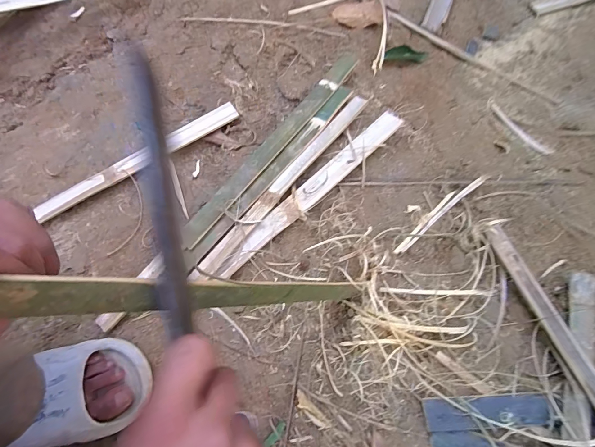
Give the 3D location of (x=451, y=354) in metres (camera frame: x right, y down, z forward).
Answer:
(0.191, 0.162, 0.403)

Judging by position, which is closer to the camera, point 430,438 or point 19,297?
point 19,297

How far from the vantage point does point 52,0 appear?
0.60 meters

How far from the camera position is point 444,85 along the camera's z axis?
21.87 inches

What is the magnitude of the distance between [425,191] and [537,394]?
28.2 centimetres

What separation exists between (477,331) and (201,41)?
65.2 cm

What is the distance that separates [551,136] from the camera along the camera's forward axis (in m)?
0.52

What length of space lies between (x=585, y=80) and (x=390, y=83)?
1.076 ft

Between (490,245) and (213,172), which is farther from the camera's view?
(213,172)

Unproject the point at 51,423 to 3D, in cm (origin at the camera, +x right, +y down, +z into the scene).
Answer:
(-27.5, 22.3, 36.4)

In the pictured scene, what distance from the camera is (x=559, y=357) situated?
1.274ft

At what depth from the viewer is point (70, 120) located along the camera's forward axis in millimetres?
568

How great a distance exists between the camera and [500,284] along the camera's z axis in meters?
0.44

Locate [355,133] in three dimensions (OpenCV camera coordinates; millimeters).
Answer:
(91, -142, 516)

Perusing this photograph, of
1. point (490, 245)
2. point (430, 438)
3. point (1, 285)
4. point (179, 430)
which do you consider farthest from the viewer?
point (490, 245)

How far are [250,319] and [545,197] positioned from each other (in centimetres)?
46.1

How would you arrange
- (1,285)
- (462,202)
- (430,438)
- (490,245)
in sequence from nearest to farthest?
(1,285) < (430,438) < (490,245) < (462,202)

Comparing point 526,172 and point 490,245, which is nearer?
point 490,245

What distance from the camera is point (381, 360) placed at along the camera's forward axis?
0.40 meters

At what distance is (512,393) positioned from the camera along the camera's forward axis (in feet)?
1.27

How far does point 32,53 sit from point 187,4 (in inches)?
12.35

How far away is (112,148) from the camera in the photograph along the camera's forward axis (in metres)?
0.54

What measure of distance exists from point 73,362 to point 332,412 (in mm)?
320
